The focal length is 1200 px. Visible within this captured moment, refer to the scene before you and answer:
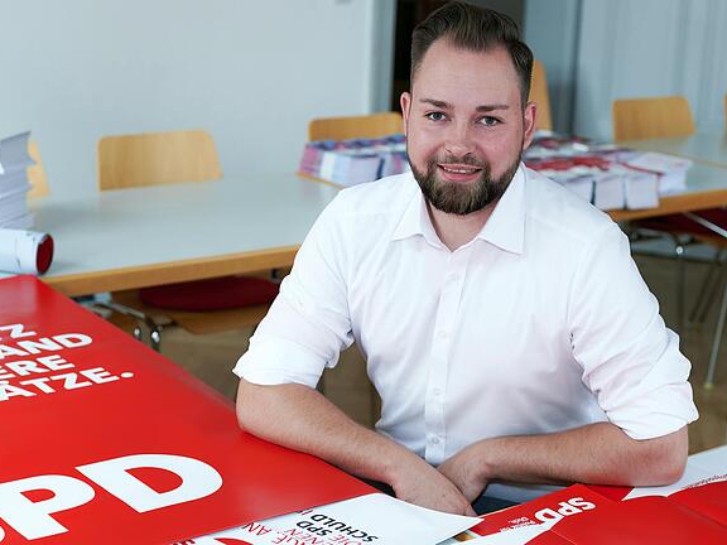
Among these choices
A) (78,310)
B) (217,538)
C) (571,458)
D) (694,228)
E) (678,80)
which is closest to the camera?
(217,538)

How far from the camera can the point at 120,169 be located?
11.1ft

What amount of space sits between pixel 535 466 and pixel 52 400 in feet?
2.29

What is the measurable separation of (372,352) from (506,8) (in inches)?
214

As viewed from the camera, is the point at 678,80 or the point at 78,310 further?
the point at 678,80

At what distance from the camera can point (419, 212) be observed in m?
1.78

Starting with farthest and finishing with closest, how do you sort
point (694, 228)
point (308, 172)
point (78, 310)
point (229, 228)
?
point (694, 228)
point (308, 172)
point (229, 228)
point (78, 310)

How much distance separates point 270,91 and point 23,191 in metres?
2.44

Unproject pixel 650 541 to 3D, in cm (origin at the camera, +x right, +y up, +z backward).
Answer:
(32, -30, -134)

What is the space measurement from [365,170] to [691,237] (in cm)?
153

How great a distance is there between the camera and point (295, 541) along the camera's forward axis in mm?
1311

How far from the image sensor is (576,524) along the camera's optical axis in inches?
54.5

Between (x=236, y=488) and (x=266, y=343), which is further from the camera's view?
(x=266, y=343)

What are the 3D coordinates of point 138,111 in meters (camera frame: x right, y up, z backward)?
(-0.88, 0.63, -4.67)

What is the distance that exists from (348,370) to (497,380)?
2.26 meters

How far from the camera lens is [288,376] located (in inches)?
68.5

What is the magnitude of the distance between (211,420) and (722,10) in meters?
4.39

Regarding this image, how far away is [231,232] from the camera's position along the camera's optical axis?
2804 millimetres

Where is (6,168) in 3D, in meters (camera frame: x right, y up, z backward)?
(-0.79, 0.23, -2.65)

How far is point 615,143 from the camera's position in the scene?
13.9 feet

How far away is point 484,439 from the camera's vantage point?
1.77 metres

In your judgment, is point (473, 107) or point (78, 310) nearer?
point (473, 107)

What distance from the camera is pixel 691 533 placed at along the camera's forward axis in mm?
1370
